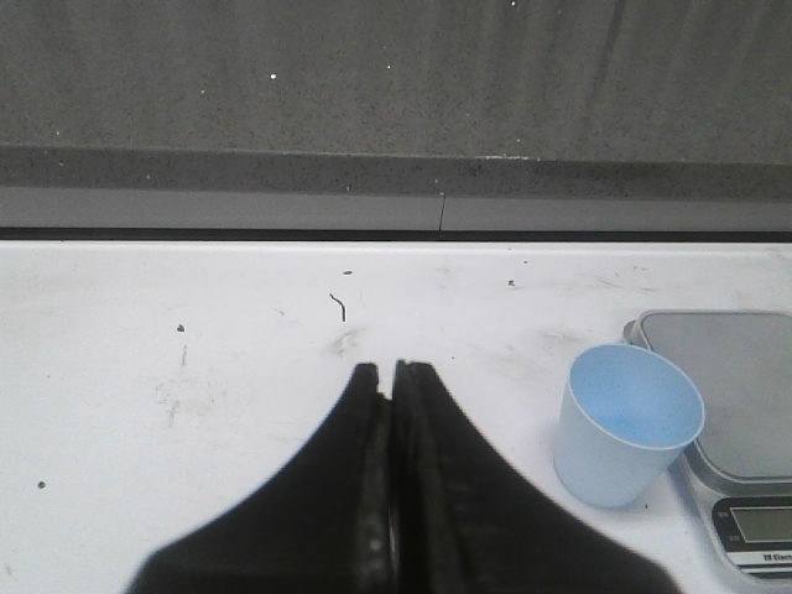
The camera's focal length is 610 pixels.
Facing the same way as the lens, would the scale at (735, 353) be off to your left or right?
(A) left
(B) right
B
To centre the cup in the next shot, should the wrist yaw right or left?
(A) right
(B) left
A
